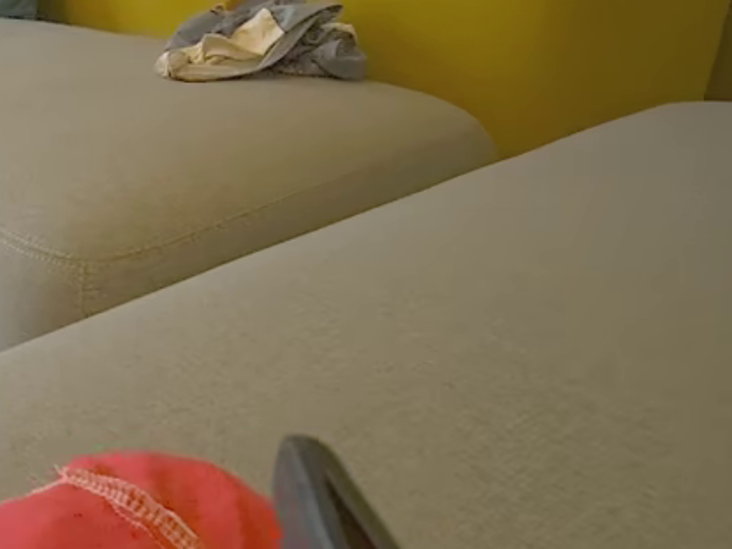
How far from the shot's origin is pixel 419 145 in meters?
0.853

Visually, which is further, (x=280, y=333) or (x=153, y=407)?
(x=280, y=333)

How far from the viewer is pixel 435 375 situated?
0.462m

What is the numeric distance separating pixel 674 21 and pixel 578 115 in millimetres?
128

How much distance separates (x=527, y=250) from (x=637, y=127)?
0.923ft

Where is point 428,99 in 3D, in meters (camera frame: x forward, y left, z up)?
(0.929, -0.056, 0.171)

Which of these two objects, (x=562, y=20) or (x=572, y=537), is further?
(x=562, y=20)

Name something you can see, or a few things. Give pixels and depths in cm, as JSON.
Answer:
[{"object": "seat", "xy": [725, 435], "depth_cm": 43.8}]

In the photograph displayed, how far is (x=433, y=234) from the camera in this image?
2.027 feet

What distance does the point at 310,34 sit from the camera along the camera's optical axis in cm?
93.6

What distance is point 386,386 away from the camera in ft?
1.476

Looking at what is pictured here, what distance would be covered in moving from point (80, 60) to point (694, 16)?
643mm

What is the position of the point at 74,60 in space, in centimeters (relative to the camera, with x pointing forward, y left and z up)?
(102.2, 34.2, 26.1)

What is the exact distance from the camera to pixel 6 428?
0.395 meters

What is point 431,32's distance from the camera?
993 millimetres

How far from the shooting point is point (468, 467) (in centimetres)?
40.2

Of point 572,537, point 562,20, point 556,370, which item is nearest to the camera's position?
point 572,537

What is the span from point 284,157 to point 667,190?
28.2 centimetres
